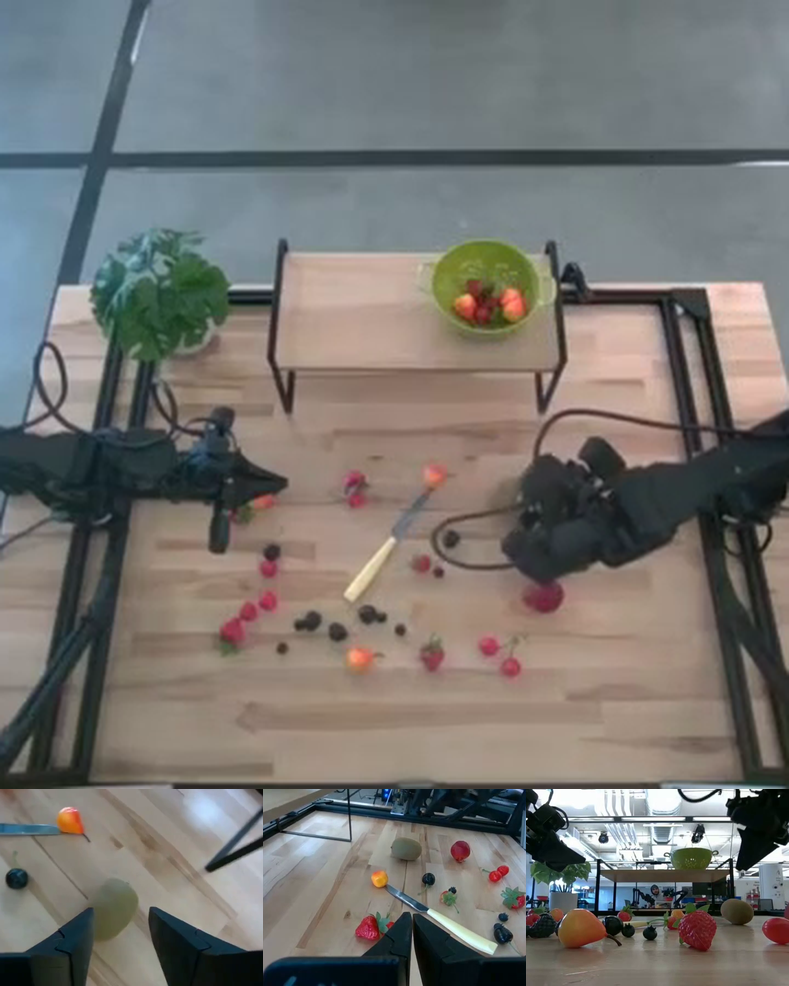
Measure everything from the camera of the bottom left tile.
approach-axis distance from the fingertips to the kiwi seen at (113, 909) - 2.7 in
